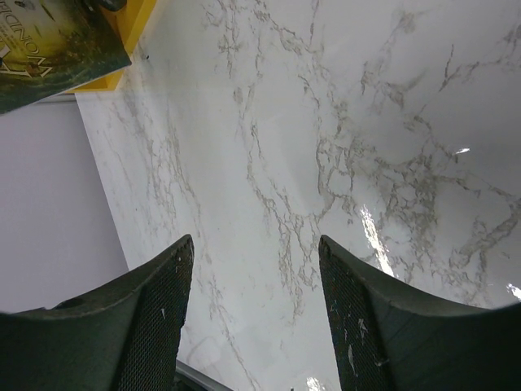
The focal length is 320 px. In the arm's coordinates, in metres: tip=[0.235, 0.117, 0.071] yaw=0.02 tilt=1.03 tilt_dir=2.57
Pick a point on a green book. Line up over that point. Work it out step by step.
Green book: at (60, 45)
Where the gripper would land: (343, 208)
Gap right in the picture ≈ -0.288 m
Gap up in the picture ≈ 0.103 m
Picture right, in the arm's axes = (cos(yaw), sin(yaw)) = (cos(0.02), sin(0.02)) = (1.000, 0.020)
Picture up, in the arm's axes = (-sin(yaw), cos(yaw)) = (-0.020, 1.000)
Move = gap right × picture right + gap up × picture up = -0.288 × (1.000, 0.020) + 0.103 × (-0.020, 1.000) = (-0.290, 0.097) m
Goal = tip + move = (0.235, 0.117) + (-0.290, 0.097) = (-0.055, 0.214) m
Distance to move = √((-0.290)² + 0.097²) = 0.306 m
Lined up already (within 0.02 m)? 0.306 ≥ 0.02, so no
